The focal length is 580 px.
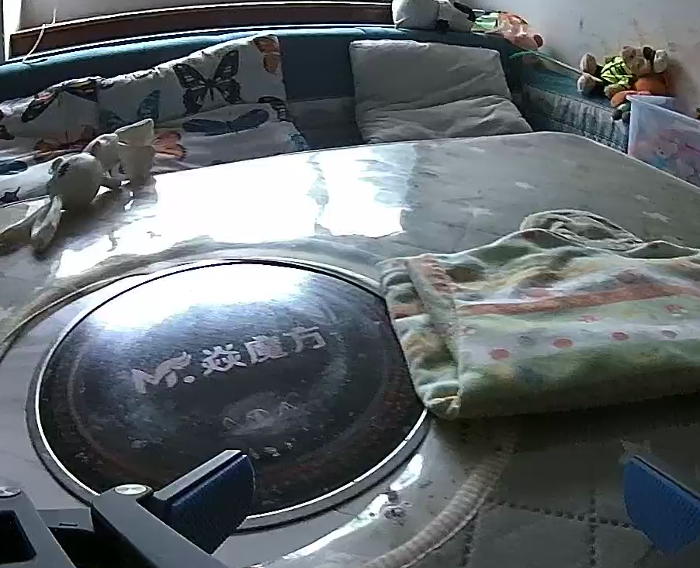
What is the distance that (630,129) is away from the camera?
1594mm

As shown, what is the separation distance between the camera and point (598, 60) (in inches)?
77.30

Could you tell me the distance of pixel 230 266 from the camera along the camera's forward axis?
16.39 inches

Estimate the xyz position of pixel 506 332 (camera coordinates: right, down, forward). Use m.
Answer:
(0.080, 0.025, 0.290)

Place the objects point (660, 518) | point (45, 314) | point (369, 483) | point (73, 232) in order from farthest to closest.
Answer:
point (73, 232)
point (45, 314)
point (369, 483)
point (660, 518)

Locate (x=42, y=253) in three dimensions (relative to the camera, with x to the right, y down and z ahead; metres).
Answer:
(-0.258, -0.029, 0.433)

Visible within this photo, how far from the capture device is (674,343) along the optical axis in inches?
11.06

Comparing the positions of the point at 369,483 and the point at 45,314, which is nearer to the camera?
the point at 369,483

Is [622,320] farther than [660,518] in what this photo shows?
Yes

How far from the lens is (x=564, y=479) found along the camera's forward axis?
0.237 m

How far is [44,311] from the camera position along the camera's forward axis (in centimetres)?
36.1

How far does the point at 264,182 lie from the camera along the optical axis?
1.861 ft

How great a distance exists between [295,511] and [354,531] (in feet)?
0.089

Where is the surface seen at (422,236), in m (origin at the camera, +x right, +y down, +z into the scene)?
(0.057, -0.038, 0.459)

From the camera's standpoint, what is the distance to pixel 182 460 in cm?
25.2

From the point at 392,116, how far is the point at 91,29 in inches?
44.94

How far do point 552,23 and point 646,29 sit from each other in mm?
500

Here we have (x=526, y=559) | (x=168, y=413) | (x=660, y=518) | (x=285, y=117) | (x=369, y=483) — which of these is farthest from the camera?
(x=285, y=117)

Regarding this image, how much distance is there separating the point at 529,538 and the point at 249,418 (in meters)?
0.145

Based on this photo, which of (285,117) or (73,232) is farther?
(285,117)

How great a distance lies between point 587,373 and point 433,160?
0.423m

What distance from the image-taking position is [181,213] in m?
0.497

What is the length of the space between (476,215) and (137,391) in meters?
0.329
